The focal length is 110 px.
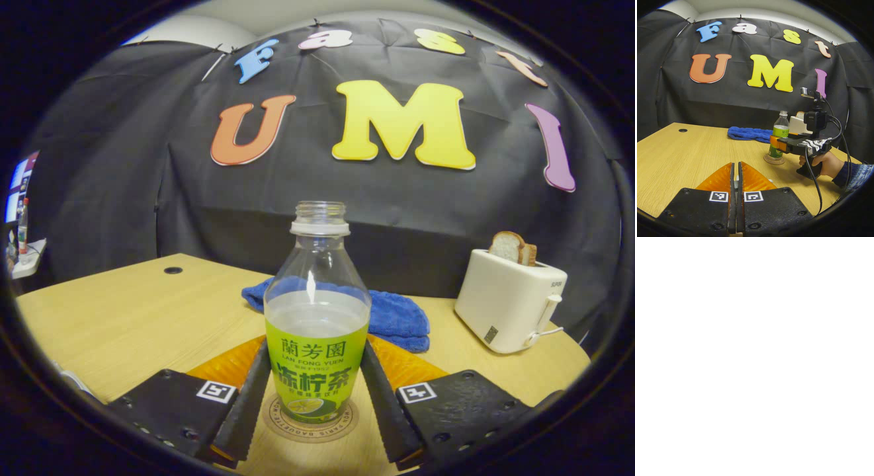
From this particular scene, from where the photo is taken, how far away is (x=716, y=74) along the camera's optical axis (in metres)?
0.63

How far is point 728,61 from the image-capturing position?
0.64 meters

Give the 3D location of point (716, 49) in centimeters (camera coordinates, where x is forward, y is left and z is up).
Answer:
(62.0, 27.2, 62.1)

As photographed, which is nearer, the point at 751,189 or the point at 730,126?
the point at 751,189

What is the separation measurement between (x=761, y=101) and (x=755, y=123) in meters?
0.17

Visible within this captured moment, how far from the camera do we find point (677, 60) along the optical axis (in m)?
0.53

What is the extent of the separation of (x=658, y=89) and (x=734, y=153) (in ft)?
2.54

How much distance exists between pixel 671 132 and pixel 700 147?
0.768ft

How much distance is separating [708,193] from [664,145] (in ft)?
1.28

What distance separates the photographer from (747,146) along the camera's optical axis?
0.47 meters

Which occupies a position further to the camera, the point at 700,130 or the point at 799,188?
the point at 700,130

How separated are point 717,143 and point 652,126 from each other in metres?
0.59

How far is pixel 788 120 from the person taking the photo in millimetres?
725

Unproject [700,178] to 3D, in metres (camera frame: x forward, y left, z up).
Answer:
(0.198, 0.130, -0.174)

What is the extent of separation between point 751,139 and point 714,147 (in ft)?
0.68

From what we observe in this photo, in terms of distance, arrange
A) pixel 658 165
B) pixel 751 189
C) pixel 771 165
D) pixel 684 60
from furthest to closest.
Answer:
1. pixel 684 60
2. pixel 771 165
3. pixel 658 165
4. pixel 751 189

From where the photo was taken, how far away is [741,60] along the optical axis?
652 mm

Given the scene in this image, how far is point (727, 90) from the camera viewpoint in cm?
64.9

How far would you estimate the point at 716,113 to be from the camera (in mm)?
649

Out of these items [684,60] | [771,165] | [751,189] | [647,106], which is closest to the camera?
[751,189]

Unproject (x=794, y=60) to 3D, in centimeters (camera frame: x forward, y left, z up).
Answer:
(68.9, -34.2, 51.3)

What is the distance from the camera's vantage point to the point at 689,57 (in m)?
0.57

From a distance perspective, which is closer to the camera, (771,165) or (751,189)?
(751,189)
